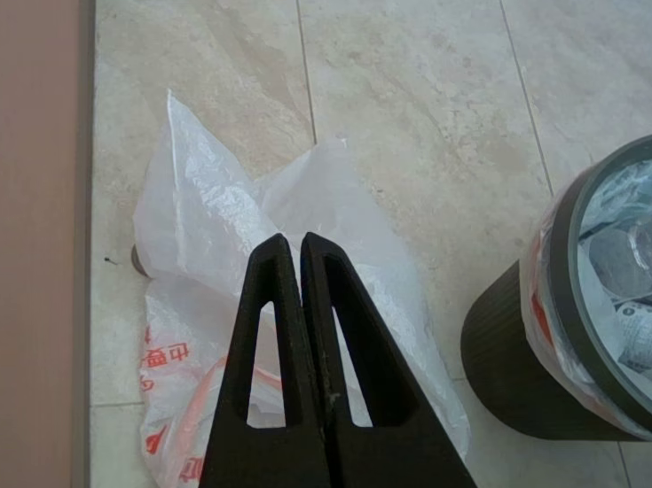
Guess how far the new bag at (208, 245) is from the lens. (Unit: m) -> 0.548 m, roughly.
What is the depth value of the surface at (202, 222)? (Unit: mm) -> 550 mm or so.
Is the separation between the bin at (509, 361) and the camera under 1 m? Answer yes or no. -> Yes.
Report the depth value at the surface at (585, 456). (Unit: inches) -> The surface at (585, 456) sits about 28.0 in away.
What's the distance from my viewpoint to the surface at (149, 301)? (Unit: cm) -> 63.5 cm, roughly.
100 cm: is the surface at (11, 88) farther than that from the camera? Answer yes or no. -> No.
